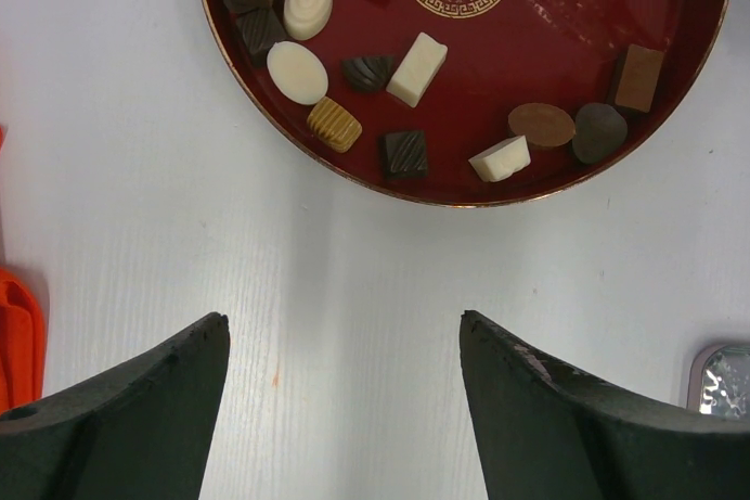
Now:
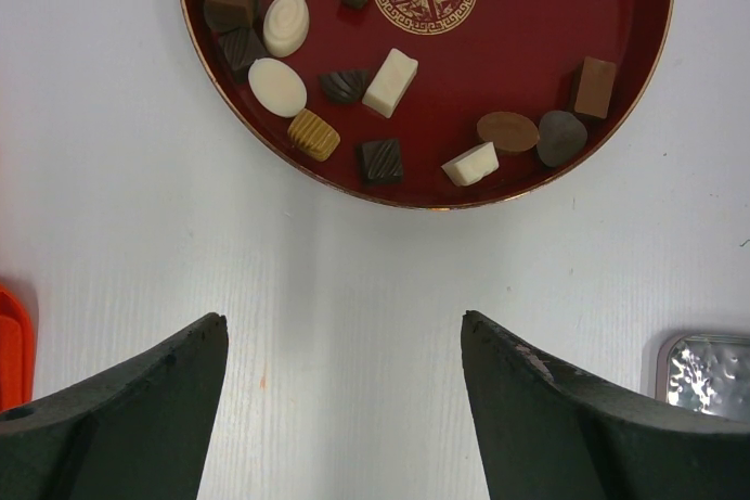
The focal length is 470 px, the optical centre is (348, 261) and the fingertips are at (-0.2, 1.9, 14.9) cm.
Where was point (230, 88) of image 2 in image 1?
[248, 72]
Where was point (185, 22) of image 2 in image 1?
[202, 1]
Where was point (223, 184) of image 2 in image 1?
[238, 174]
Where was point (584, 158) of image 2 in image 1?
[624, 156]
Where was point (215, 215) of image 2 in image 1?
[229, 206]
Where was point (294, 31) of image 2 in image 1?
[316, 13]
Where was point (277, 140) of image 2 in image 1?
[296, 129]
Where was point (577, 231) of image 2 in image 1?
[610, 232]
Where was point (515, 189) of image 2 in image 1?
[547, 187]
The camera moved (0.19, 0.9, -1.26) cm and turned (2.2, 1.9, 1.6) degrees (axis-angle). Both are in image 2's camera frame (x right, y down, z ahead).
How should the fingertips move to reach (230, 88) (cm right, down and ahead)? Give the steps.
Same point in image 1: (248, 72)
Lens distortion: small
With the camera's turn undone = (248, 72) rotated by (-2.2, -1.9, -1.6) degrees = (228, 94)
Shift in y = 94 − 88 = 6 px, too small to triangulate
Depth by eye ≈ 27.7 cm
Right of the camera = (x − centre x) × depth / focal length = (230 − 348) × 27.7 / 470 = -7.0 cm
Down from the camera = (y − centre y) × depth / focal length = (88 − 261) × 27.7 / 470 = -10.2 cm
Offset = (right, down, depth) − fingertips = (-7.0, -10.2, 27.7) − (-0.2, 1.9, 14.9) = (-6.8, -12.1, 12.8) cm
Between the fingers? no
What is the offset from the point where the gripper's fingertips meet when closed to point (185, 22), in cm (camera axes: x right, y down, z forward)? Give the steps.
Same point in image 1: (202, 1)
Lens distortion: small
With the camera's turn undone = (202, 1) rotated by (-2.2, -1.9, -1.6) degrees = (181, 26)
Shift in x = 181 − 185 = -4 px, too small to triangulate
Depth by eye ≈ 26.6 cm
Right of the camera ≈ -9.3 cm
Down from the camera ≈ -13.7 cm
Offset = (right, down, depth) − fingertips = (-9.3, -13.7, 26.6) − (-0.2, 1.9, 14.9) = (-9.1, -15.6, 11.7) cm
Between the fingers? no
